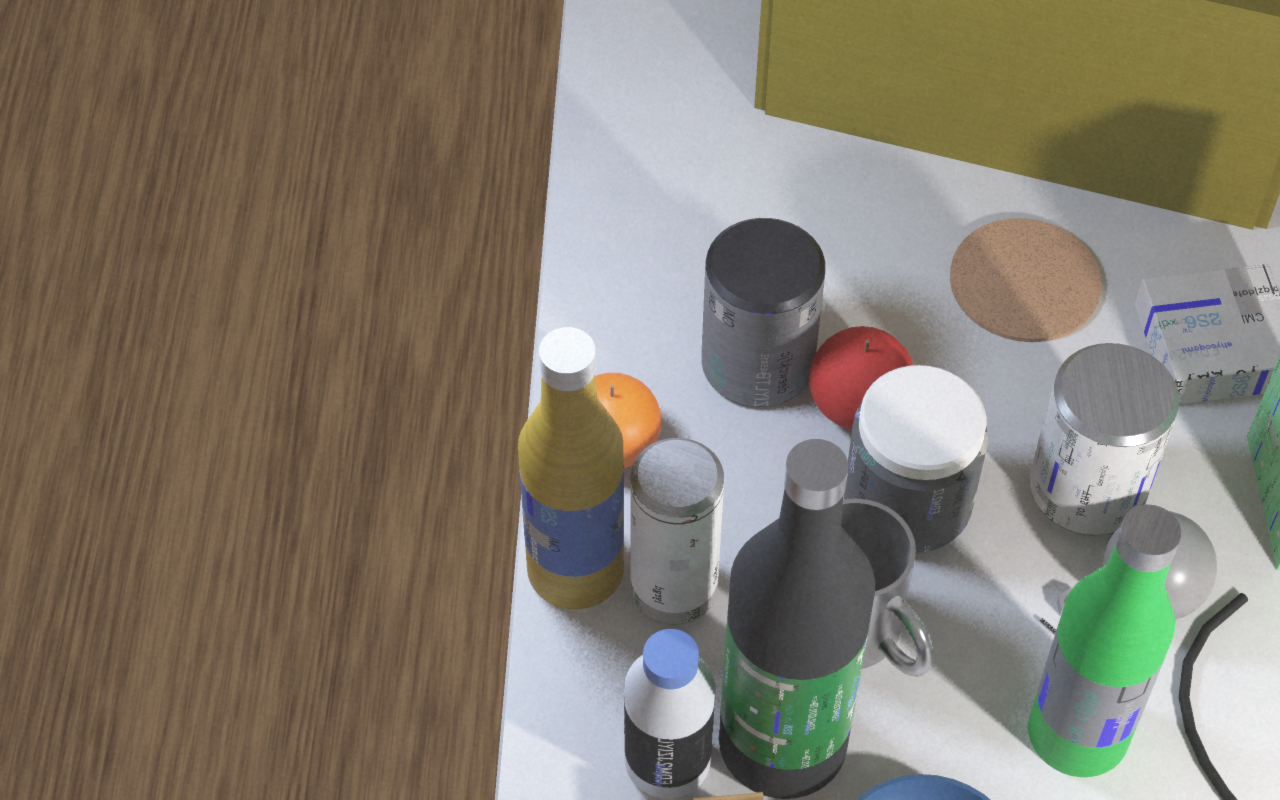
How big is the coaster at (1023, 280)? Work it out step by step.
Actual size ≈ 10.1 cm
Edges: (950, 280), (1101, 280)
Apparent size = 1101 − 950 = 151 px
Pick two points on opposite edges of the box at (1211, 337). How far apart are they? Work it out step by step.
Actual size ≈ 8.7 cm
Edges: (1204, 272), (1219, 398)
Apparent size = √((1219 − 1204)² + (398 − 272)²) = 127 px
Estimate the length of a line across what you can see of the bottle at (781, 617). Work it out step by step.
Actual size ≈ 7.4 cm
Edges: (727, 613), (869, 624)
Apparent size = √((869 − 727)² + (624 − 613)²) = 142 px
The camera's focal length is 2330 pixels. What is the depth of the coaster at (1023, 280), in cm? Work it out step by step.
Distance from the camera = focal length × actual size ÷ apparent size = 2330 × 10.1 ÷ 151 = 155.8 cm
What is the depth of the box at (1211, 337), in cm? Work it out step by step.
Distance from the camera = focal length × actual size ÷ apparent size = 2330 × 8.7 ÷ 127 = 159.6 cm
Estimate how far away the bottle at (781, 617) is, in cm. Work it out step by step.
Distance from the camera = focal length × actual size ÷ apparent size = 2330 × 7.4 ÷ 142 = 121.4 cm
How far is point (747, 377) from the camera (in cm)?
147.2
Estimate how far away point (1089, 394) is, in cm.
137.6
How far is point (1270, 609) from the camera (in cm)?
142.1
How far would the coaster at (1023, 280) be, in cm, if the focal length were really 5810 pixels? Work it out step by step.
Distance from the camera = focal length × actual size ÷ apparent size = 5810 × 10.1 ÷ 151 = 388.6 cm
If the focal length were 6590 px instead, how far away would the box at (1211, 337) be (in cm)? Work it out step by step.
Distance from the camera = focal length × actual size ÷ apparent size = 6590 × 8.7 ÷ 127 = 451.4 cm
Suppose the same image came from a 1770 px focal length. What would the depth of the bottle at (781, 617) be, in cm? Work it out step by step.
Distance from the camera = focal length × actual size ÷ apparent size = 1770 × 7.4 ÷ 142 = 92.2 cm
